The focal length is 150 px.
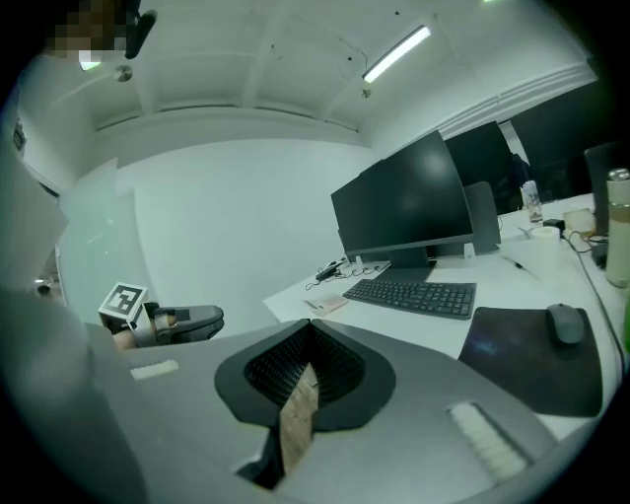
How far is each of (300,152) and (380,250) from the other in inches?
74.81

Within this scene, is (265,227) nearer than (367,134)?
Yes

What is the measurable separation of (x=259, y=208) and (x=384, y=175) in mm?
1310

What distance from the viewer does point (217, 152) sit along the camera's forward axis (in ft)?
4.283

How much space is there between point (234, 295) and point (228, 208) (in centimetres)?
83.8

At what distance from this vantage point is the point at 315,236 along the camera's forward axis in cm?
171.0

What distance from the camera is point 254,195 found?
4.765 feet

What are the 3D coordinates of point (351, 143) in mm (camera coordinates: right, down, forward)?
(700, -2090, 2445)

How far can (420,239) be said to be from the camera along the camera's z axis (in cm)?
39.9

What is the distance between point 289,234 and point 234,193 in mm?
716

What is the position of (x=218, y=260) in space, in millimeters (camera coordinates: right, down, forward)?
(-885, 83, 1228)

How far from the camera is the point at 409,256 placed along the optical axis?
1.705 ft

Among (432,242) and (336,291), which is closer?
(432,242)

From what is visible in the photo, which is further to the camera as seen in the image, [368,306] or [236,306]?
[236,306]

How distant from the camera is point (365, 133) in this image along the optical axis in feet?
8.339

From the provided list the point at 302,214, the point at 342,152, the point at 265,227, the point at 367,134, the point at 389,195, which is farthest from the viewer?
the point at 367,134

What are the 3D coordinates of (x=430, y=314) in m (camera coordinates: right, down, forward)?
(0.262, 0.142, 0.274)

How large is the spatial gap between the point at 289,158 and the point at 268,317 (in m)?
1.877

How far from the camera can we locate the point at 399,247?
1.527 ft

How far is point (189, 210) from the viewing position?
1144 mm

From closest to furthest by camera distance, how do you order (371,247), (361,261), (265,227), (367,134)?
1. (371,247)
2. (361,261)
3. (265,227)
4. (367,134)

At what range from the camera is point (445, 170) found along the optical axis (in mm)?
286

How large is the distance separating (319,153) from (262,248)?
1619mm
